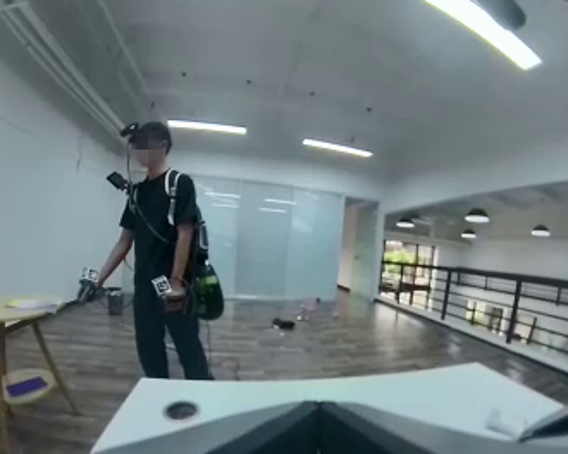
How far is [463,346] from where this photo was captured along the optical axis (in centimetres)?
250.3

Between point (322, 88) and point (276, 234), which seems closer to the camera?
point (322, 88)

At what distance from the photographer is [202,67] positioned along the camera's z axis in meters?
3.637

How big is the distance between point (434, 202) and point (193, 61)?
4.293 m

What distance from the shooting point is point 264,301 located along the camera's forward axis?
4.585 meters

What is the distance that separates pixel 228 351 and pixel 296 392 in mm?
2101

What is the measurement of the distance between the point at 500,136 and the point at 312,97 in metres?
2.863

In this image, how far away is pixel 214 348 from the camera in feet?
7.658

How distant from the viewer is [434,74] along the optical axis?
3053 millimetres

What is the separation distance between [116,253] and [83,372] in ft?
3.641

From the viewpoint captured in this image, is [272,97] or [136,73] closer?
[136,73]

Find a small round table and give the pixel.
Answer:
(14, 312)

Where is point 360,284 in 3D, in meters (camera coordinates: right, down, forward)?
(1.709, 1.263, 5.544)

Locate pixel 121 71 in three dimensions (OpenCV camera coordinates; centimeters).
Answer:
(-217.5, -214.7, 313.3)

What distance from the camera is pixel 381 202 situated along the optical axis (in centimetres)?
543.9

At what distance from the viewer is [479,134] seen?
320.3 centimetres

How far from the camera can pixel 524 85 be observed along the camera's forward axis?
2429 mm

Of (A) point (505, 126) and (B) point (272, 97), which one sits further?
(B) point (272, 97)
